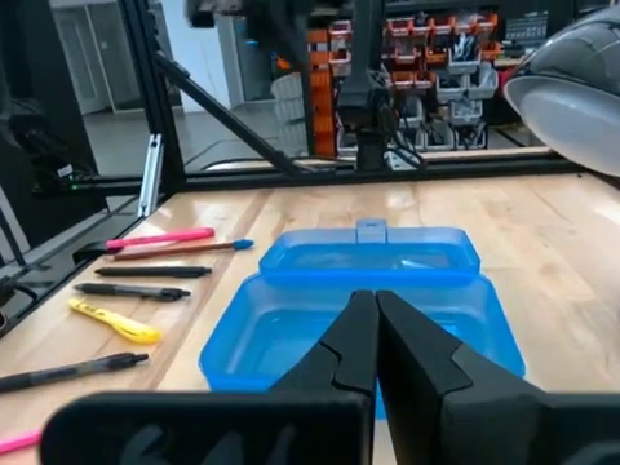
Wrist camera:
Does the black pen near [13, 382] lie closer than 0.8 m to the tips of the claw? Answer yes or no.

Yes.

Left or right of the claw is the yellow marker near [133, 330]? Use a full sentence.

The lateral correction needed for the yellow marker near [133, 330] is to the left.

If we only count the gripper's forward direction, how far is the yellow marker near [133, 330] from the fingertips? Use a full sentence.

Along the gripper's pointing direction, the yellow marker near [133, 330] lies ahead of the fingertips by 0.232 m.

